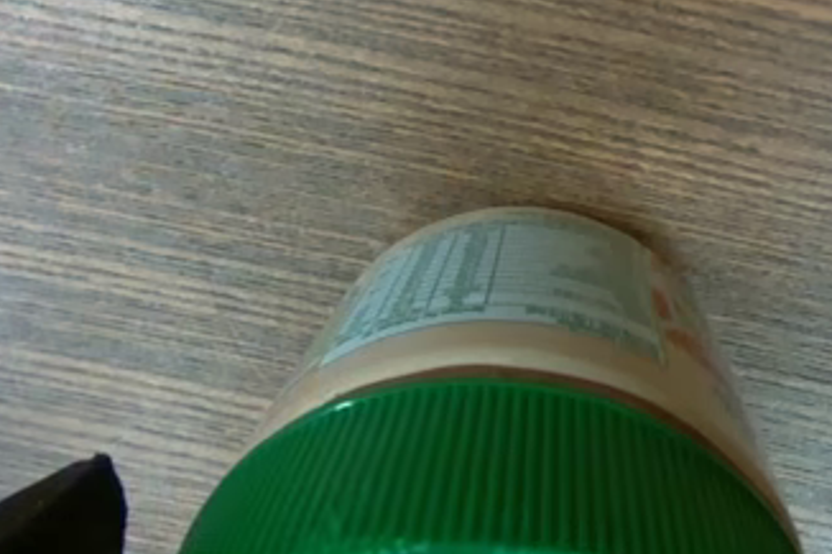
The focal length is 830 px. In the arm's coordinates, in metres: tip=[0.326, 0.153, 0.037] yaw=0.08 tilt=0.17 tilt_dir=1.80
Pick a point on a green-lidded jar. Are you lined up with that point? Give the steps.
Green-lidded jar: pixel (509, 473)
Going straight down, the gripper lands at: (528, 329)
Offset right in the picture ~ 0.001 m
Offset up in the picture ~ 0.021 m (measured in the arm's xy plane; from this camera angle, the point appears below the landing spot)
Picture right, in the arm's axes = (cos(yaw), sin(yaw)) = (cos(0.08), sin(0.08)) = (0.997, 0.080)
Picture up, in the arm's axes = (-sin(yaw), cos(yaw)) = (-0.080, 0.997)
Move = offset right * picture right + offset up * picture up = 0.001 * (0.997, 0.080) + 0.021 * (-0.080, 0.997) = (-0.001, 0.021) m
New position = tip + move = (0.326, 0.153) + (-0.001, 0.021) = (0.325, 0.174) m
Distance to move = sqrt((-0.001)**2 + 0.021**2) = 0.021 m
Lined up (within 0.02 m)? 0.021 >= 0.02, so no
